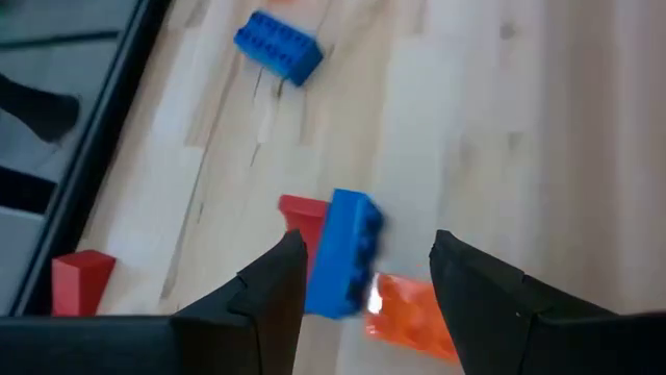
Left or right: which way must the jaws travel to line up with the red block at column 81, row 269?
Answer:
Left.
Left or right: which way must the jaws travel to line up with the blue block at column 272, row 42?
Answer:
Left.
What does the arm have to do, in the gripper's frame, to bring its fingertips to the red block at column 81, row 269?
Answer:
Left 18.9 cm, then down 7.6 cm, then forward 10.4 cm.
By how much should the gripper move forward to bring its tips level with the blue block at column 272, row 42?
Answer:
Approx. 16.9 cm.
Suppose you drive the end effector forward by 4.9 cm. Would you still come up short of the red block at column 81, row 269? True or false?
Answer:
True.
